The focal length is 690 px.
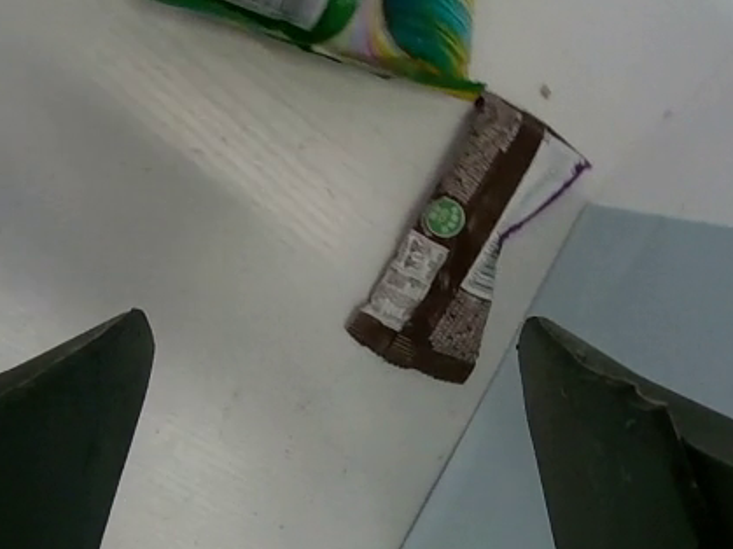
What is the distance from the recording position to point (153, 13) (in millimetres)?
250

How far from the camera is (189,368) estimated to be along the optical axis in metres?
0.283

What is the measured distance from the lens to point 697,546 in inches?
2.88

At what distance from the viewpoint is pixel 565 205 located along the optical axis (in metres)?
0.332

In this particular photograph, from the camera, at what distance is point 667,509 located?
0.263ft

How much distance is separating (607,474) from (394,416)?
0.227 meters

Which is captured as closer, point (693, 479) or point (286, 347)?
point (693, 479)

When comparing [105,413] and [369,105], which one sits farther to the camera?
[369,105]

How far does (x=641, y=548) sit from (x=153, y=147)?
225 millimetres

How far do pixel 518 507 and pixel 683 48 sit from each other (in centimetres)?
23.6

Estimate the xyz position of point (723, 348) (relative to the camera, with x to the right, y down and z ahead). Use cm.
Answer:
(12.4, 2.6, 23.8)

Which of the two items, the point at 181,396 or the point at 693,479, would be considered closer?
the point at 693,479

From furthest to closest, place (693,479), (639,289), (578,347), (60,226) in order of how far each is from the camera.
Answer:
(639,289) → (60,226) → (578,347) → (693,479)

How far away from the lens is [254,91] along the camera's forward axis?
0.884 ft

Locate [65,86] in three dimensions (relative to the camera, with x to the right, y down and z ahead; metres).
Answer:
(-0.110, -0.068, 0.246)

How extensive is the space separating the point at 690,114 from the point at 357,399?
22.1cm

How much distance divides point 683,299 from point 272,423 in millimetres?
176

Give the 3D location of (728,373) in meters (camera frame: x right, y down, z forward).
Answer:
(0.123, 0.033, 0.233)

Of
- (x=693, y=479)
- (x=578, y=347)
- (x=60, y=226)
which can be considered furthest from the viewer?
(x=60, y=226)

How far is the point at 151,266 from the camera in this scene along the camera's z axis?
0.270 m

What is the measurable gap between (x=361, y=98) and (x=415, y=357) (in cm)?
11.5

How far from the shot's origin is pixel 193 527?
0.298 m

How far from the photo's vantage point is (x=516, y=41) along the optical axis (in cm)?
30.4
